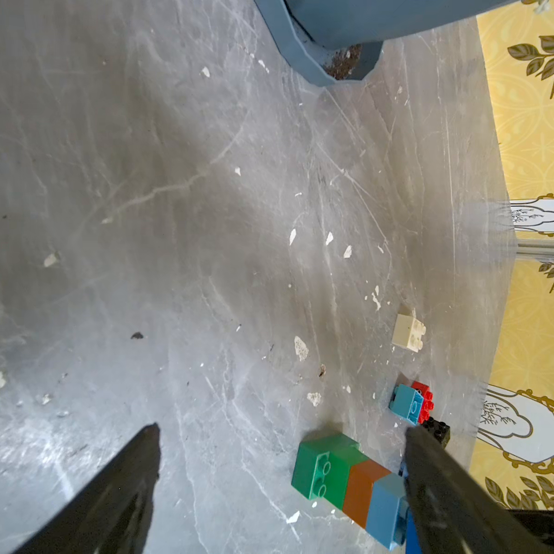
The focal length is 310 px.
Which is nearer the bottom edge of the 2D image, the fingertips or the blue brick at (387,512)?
The blue brick at (387,512) is nearer the bottom of the 2D image than the fingertips.
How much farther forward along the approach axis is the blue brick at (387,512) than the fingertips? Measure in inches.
The blue brick at (387,512) is 2.2 inches ahead.
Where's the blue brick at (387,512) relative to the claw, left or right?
I'd say right.
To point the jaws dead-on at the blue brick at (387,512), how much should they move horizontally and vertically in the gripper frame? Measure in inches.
Shift 3.0 inches to the right and 5.8 inches down.
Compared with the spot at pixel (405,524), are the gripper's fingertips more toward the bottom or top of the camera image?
The gripper's fingertips are nearer the top of the camera image than the spot at pixel (405,524).
